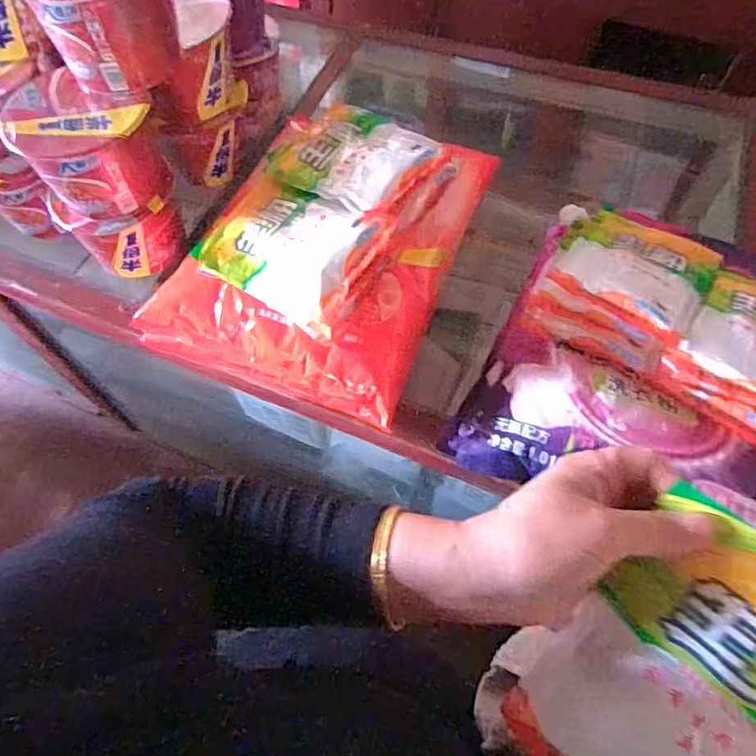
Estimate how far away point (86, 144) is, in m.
0.550
